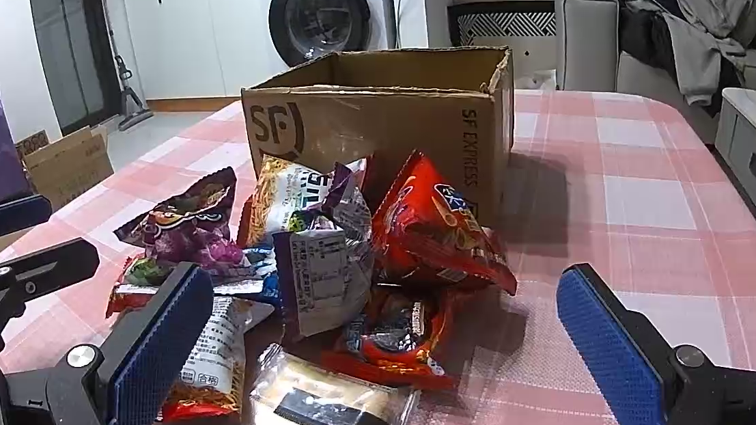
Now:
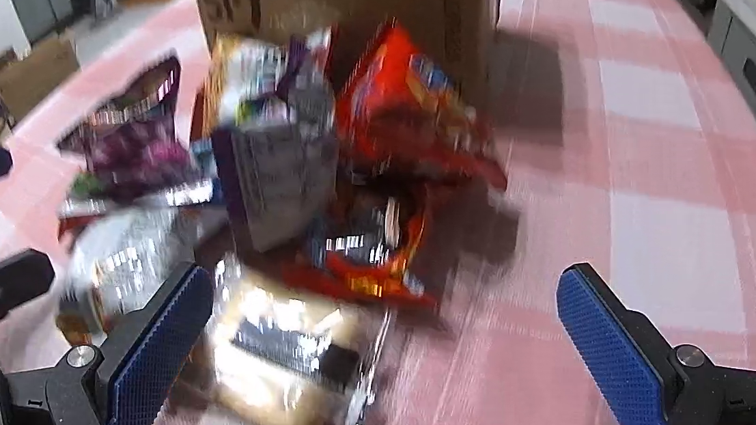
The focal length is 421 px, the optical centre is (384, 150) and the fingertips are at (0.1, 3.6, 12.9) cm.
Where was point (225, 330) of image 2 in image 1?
[269, 401]
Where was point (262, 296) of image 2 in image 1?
[304, 376]
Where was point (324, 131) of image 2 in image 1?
[363, 242]
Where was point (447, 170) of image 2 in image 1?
[466, 275]
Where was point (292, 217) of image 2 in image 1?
[334, 312]
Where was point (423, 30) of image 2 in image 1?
[446, 159]
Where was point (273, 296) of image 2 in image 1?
[314, 377]
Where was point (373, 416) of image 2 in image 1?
out of view
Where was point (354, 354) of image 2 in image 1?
[383, 423]
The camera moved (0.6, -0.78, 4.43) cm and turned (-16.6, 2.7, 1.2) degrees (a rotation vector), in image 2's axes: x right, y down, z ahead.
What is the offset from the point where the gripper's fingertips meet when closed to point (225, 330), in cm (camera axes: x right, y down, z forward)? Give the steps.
Same point in image 1: (269, 401)
Lens distortion: too large to triangulate
Depth by eye ~ 17.8 cm
Right of the camera ~ -7.6 cm
Down from the camera ~ 8.6 cm
From the fingertips = (right, down, depth) - fingertips = (-7.6, 8.6, 17.8) - (0.1, 3.6, 12.9) = (-7.7, 5.0, 4.9) cm
Between the fingers? no
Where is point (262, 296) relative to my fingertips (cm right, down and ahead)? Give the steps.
Same point in image 1: (304, 376)
Lens distortion: too large to triangulate
Depth by eye ~ 18.9 cm
Right of the camera ~ -5.9 cm
Down from the camera ~ 7.1 cm
From the fingertips = (right, down, depth) - fingertips = (-5.9, 7.1, 18.9) - (0.1, 3.6, 12.9) = (-6.0, 3.5, 6.0) cm
Between the fingers? no
